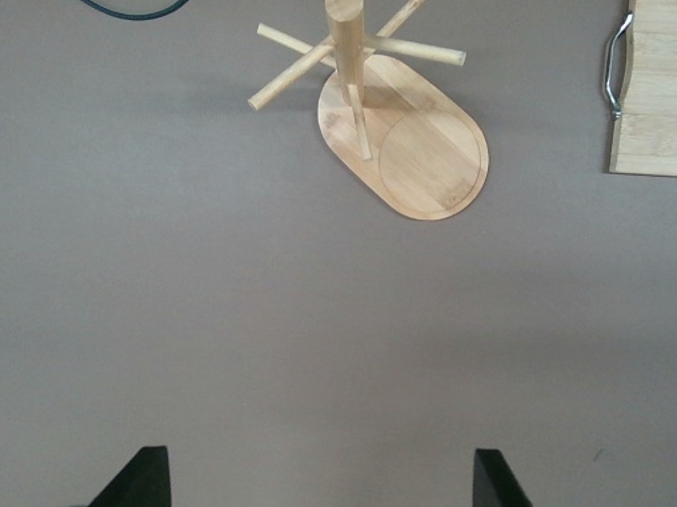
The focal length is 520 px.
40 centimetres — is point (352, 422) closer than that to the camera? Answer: nope
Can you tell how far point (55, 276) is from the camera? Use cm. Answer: ~64.9 centimetres
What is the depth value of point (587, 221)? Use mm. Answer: ~617 millimetres
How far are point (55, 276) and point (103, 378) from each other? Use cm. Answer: ~14.2 centimetres
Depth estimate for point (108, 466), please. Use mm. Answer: ~669 millimetres
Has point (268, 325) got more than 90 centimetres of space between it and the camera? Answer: nope
